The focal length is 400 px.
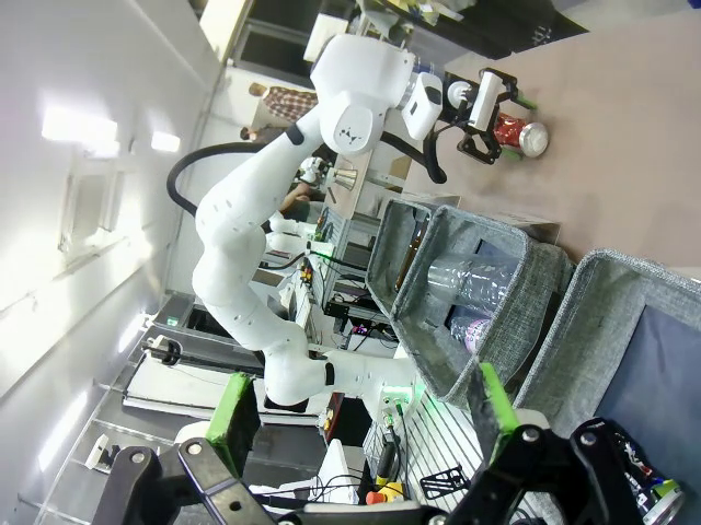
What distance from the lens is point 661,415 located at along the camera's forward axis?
0.850ft

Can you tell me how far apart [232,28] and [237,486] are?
5669 mm

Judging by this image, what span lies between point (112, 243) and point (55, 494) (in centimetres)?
229.8

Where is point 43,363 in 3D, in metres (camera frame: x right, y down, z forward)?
(-2.246, 0.679, 2.217)

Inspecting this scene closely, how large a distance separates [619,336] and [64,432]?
12.024 feet

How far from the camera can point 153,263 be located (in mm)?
4533

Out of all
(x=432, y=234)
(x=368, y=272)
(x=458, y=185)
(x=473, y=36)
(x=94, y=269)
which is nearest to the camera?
(x=432, y=234)

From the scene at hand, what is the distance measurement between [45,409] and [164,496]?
128.38 inches

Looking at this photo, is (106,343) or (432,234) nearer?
(432,234)

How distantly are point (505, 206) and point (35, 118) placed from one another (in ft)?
8.271

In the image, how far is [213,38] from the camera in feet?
14.672

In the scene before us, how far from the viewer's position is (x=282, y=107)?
4607mm

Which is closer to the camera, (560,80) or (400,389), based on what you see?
(560,80)

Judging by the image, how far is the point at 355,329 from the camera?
2.644 metres

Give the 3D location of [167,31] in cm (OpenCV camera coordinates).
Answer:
(-183.9, -239.3, 315.3)

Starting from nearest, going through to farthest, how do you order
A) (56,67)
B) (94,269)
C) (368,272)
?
(368,272) < (56,67) < (94,269)

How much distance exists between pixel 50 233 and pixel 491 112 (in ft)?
9.179

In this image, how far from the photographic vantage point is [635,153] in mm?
355

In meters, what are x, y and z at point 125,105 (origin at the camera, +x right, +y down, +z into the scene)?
(-1.964, -1.437, 2.854)

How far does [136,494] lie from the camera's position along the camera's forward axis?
0.073 m

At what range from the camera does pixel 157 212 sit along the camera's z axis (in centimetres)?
432.6

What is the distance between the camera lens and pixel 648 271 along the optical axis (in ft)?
0.805

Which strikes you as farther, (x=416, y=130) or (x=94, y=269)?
(x=94, y=269)
